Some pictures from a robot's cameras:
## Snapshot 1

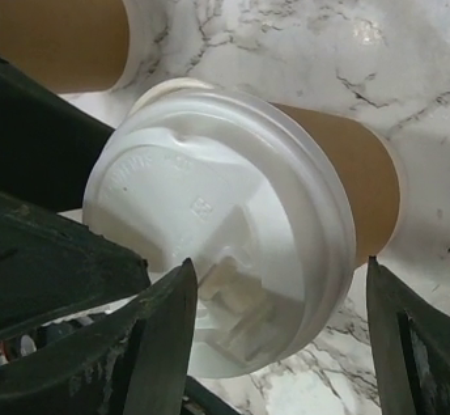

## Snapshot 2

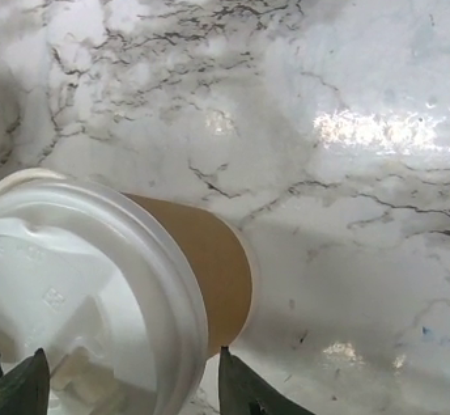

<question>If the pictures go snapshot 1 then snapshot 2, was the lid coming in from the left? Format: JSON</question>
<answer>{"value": "no"}</answer>
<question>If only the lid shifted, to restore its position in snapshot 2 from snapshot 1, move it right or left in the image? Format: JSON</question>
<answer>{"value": "left"}</answer>
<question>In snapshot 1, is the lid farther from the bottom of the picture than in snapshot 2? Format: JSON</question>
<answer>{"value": "yes"}</answer>
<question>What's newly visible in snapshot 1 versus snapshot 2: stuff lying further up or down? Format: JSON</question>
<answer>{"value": "down"}</answer>
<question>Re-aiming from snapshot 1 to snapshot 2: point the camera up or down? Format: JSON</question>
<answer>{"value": "up"}</answer>
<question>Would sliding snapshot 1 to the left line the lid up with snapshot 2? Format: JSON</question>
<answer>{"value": "yes"}</answer>
